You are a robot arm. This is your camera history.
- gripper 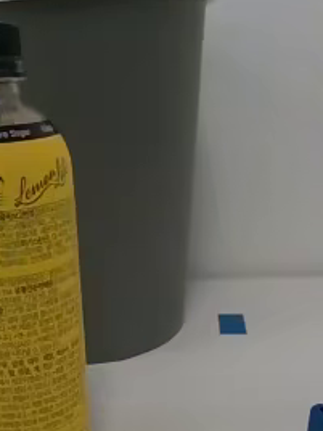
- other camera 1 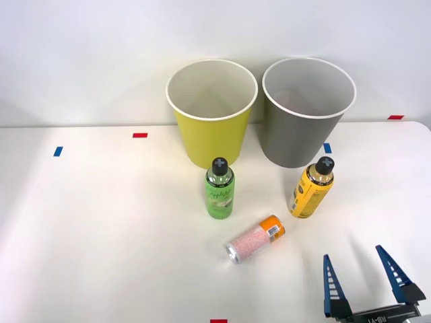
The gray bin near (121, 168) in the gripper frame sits 381 mm from the camera.
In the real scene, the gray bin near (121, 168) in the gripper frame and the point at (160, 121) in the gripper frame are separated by 37 mm, point to point.
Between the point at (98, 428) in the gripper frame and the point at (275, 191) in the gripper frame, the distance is 295 mm.
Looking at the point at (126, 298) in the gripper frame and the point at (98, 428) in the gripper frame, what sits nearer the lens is the point at (98, 428) in the gripper frame.
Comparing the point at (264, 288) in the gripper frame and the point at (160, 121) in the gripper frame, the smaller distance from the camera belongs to the point at (160, 121) in the gripper frame.
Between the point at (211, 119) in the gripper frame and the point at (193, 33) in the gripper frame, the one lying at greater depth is the point at (211, 119) in the gripper frame.
